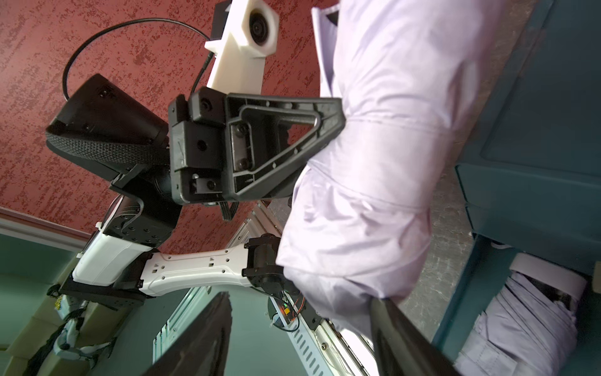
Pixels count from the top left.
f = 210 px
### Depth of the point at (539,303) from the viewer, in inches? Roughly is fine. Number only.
9

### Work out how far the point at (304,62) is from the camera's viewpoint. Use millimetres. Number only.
641

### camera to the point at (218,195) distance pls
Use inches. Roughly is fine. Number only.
6

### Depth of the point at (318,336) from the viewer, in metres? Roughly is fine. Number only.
0.39

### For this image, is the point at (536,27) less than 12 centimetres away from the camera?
No

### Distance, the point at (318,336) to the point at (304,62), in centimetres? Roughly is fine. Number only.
66

